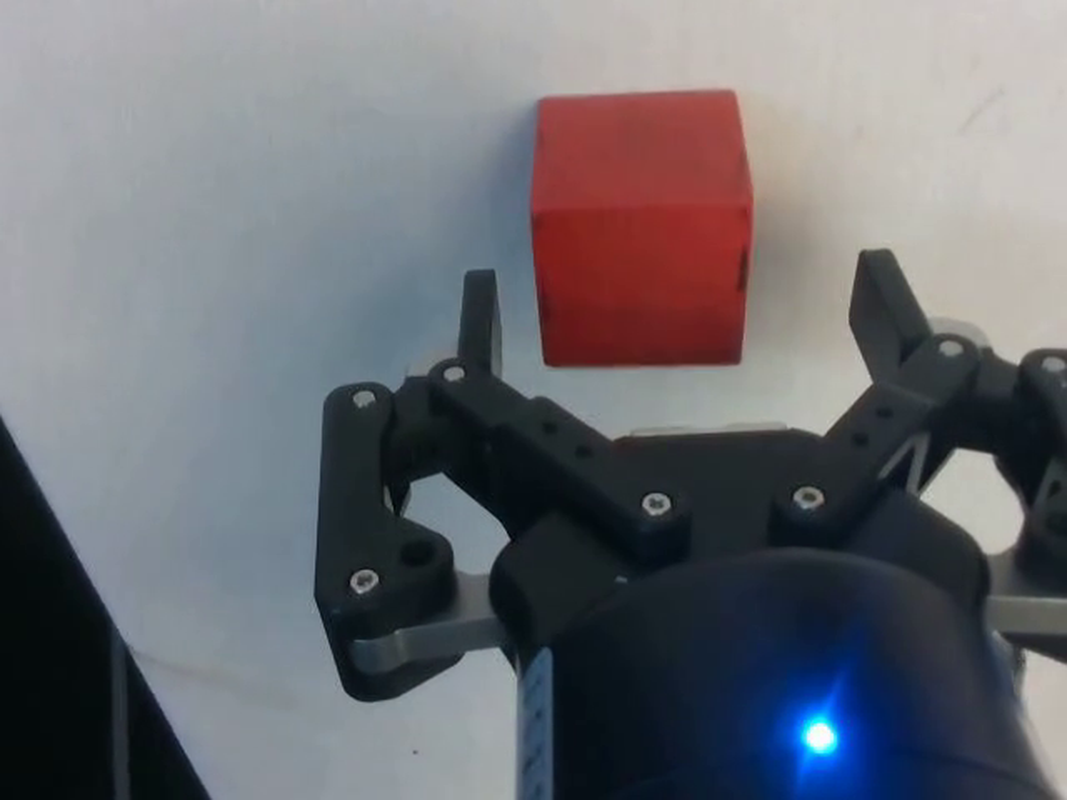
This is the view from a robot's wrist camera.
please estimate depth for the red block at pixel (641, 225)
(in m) approx. 0.228 m
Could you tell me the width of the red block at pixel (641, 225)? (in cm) approx. 5.0 cm
